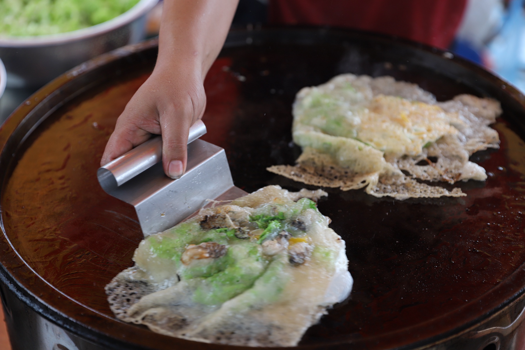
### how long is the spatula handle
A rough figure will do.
4 inches

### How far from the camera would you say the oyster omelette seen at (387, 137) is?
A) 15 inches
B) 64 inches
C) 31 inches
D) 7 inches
C)

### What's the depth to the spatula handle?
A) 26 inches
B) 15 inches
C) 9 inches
A)

